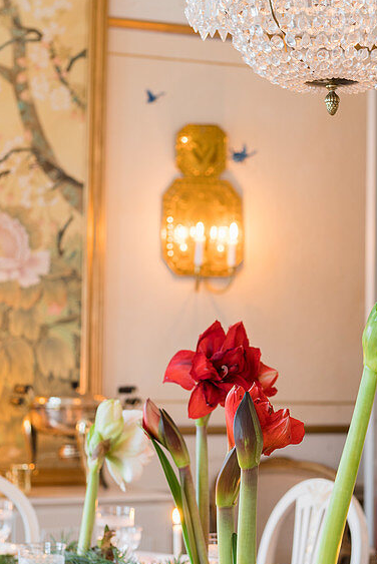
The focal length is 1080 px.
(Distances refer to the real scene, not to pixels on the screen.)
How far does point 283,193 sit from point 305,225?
155 mm

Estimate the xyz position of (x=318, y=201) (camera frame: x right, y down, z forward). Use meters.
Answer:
(0.51, -0.32, 4.31)

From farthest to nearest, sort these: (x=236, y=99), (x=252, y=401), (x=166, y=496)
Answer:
(x=236, y=99), (x=166, y=496), (x=252, y=401)

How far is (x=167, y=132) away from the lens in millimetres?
4112

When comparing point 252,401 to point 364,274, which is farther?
point 364,274

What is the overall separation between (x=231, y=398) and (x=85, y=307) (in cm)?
273

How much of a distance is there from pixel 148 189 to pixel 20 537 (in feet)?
4.44

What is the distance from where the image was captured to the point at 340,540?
57.4 inches

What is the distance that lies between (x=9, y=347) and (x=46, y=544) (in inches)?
81.7

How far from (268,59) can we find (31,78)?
1.85 meters

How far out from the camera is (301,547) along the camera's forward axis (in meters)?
2.87

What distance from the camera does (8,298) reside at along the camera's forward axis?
384cm

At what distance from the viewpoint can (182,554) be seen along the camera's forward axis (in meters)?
2.11

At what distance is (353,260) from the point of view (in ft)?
14.4

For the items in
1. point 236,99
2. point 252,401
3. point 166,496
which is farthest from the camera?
point 236,99

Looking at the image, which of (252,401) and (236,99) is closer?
(252,401)

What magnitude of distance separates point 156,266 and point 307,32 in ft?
6.52

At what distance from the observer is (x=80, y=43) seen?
3.99 meters

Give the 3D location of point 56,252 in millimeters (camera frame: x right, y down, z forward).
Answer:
(-469, -102, 3901)

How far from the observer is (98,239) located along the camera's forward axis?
13.0ft

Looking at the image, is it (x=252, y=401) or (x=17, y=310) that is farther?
(x=17, y=310)

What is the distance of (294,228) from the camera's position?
168 inches

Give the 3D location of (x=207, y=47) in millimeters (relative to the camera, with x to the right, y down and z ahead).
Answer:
(72, -887, 4201)
